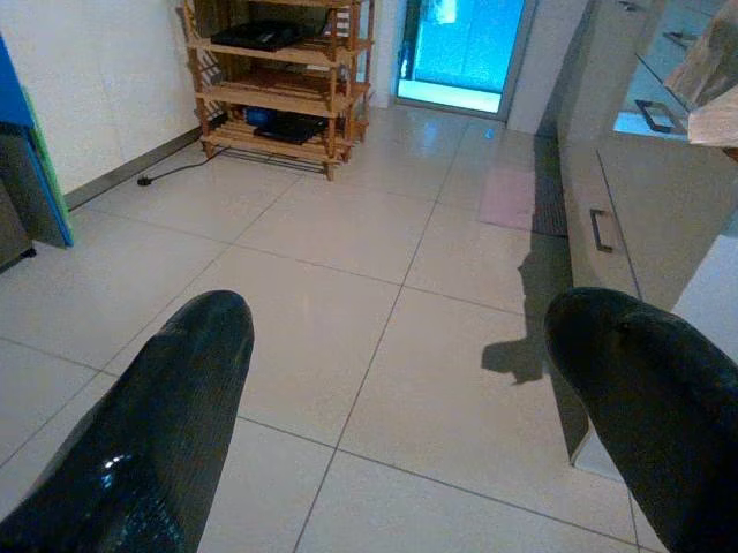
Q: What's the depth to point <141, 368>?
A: about 72 millimeters
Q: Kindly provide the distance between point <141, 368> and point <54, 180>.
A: about 1425 millimeters
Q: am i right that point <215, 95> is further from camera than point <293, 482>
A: yes
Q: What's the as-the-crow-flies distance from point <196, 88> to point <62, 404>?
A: about 1160 millimeters
